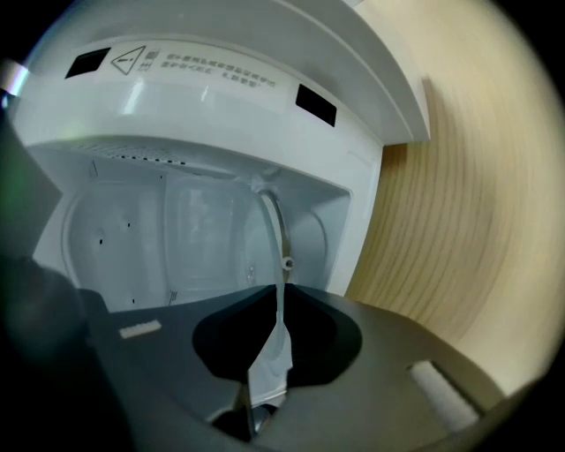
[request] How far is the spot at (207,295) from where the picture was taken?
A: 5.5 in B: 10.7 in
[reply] B: 10.7 in
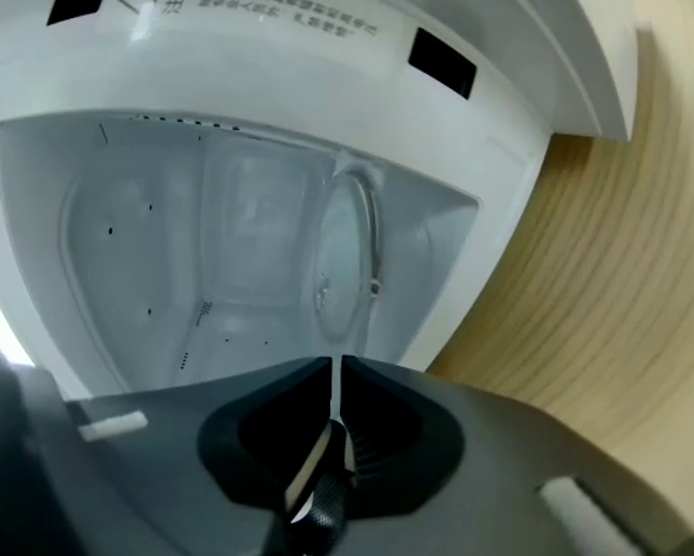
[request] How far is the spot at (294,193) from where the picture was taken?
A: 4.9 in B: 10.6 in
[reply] B: 10.6 in
